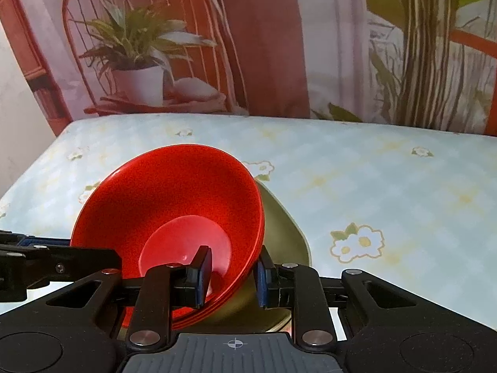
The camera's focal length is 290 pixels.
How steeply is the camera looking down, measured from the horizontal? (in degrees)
41°
